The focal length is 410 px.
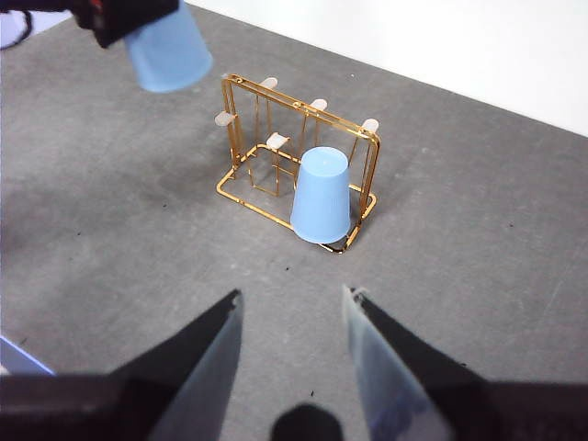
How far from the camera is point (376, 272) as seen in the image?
0.57 meters

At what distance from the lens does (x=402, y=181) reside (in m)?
0.67

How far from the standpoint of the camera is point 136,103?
75.7 centimetres

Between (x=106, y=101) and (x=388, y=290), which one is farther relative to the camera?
(x=106, y=101)

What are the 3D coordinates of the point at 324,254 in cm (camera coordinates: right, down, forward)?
(3.3, 4.9, 58.2)

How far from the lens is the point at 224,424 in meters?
0.45

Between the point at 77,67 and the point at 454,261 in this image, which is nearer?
the point at 454,261

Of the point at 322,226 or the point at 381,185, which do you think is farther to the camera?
the point at 381,185

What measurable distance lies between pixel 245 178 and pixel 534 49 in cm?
53.1

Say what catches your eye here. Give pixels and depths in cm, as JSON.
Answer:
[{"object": "cup rack", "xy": [277, 147], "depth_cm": 51.5}]

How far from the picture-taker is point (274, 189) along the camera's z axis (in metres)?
0.65

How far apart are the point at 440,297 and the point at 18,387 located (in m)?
0.55

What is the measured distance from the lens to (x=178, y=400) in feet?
0.24

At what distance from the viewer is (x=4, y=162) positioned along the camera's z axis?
657 millimetres

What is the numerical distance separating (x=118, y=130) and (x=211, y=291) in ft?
1.18

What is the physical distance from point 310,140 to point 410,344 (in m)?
0.65

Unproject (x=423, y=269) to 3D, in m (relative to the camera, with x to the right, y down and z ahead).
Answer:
(0.168, 0.070, 0.572)

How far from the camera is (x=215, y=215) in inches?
24.17
